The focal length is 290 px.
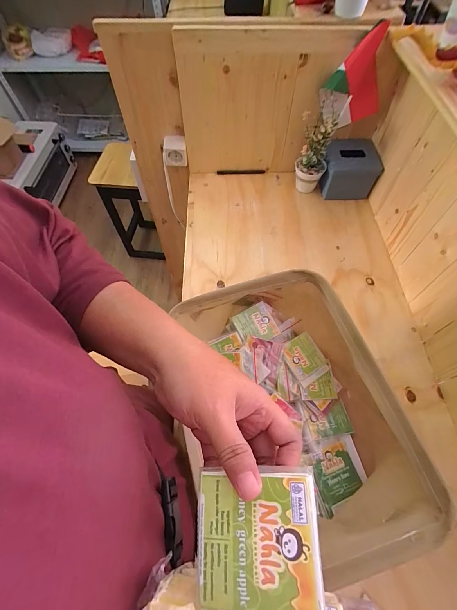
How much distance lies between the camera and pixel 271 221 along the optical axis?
2.402 ft

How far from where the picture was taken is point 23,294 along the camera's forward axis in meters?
0.178

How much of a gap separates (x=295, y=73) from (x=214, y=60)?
6.90 inches

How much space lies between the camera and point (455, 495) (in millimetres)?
444

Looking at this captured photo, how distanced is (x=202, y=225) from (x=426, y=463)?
0.625 m

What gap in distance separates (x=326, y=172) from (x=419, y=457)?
0.653 m

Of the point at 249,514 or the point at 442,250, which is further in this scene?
the point at 442,250

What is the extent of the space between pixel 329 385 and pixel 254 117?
0.640m

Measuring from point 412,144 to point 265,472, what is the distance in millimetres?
696

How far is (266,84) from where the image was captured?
2.072ft

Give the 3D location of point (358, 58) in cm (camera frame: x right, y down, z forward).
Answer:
(26.1, -49.4, 57.5)

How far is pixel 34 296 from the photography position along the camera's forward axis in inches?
7.33

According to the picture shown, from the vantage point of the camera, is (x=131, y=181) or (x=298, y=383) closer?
(x=298, y=383)

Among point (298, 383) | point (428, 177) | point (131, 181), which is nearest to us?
point (298, 383)

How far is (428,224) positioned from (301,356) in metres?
0.357

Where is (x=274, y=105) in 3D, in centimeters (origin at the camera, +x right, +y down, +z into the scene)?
(10.8, -46.7, 67.1)

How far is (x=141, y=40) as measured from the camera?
1.865 feet

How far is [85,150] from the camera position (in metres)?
2.100

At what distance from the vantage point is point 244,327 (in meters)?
0.501

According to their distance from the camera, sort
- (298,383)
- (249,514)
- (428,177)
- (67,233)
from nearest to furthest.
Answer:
(249,514), (67,233), (298,383), (428,177)

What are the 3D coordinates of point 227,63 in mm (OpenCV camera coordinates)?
(-3, -503, 597)

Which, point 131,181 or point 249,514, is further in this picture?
point 131,181

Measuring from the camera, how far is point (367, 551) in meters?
0.284
